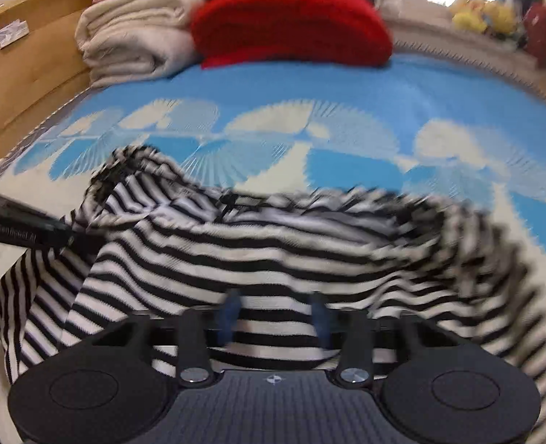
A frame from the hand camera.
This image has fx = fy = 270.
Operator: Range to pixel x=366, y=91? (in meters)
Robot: 0.516 m
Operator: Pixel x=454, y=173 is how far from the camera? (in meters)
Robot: 0.311 m
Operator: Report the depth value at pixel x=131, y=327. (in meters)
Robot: 0.079 m
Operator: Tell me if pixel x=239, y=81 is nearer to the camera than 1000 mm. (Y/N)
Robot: Y
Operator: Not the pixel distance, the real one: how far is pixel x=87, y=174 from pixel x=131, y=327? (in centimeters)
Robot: 45.1 cm
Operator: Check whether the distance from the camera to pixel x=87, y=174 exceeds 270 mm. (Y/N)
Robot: Y
